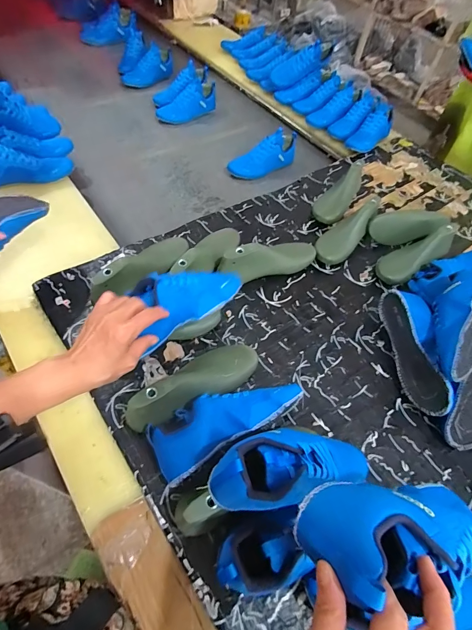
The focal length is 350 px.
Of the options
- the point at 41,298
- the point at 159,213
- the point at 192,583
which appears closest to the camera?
the point at 192,583

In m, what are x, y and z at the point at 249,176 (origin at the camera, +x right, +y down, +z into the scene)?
(0.041, -0.423, 1.048)

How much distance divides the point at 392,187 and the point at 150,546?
1.035 metres

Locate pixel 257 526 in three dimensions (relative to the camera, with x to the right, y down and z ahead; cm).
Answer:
(2.7, 26.3, 44.2)

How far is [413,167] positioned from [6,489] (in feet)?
5.490

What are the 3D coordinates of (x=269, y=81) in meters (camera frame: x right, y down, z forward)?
(0.122, -0.858, 1.252)

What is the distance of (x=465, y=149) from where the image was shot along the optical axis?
1094 millimetres

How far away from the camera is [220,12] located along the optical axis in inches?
78.87

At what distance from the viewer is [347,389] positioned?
24.31 inches

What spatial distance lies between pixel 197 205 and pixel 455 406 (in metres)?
0.777

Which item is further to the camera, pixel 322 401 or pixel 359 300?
pixel 359 300

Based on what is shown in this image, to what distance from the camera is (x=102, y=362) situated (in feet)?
1.248

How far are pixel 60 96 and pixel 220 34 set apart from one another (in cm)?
85.0

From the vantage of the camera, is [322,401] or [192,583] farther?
[322,401]

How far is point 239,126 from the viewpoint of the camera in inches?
49.03

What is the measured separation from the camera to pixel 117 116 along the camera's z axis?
3.944ft

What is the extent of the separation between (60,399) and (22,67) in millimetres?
1617

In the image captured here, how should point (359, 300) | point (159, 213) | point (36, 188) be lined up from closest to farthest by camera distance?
point (359, 300) → point (36, 188) → point (159, 213)

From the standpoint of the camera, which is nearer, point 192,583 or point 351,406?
point 192,583

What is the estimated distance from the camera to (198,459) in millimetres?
471

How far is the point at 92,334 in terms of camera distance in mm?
391

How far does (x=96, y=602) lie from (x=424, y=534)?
0.323m

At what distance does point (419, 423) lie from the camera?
60.1 cm
